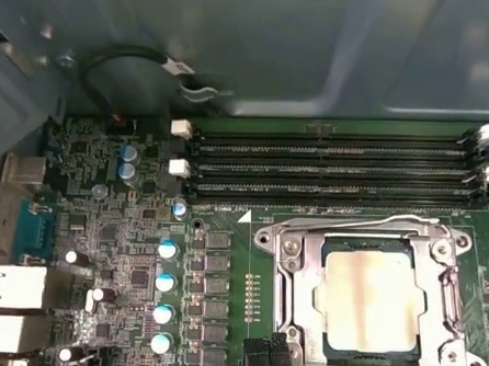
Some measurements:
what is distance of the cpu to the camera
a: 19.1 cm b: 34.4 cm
a: 19.1 cm
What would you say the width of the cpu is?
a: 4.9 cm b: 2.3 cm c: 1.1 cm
a: 4.9 cm
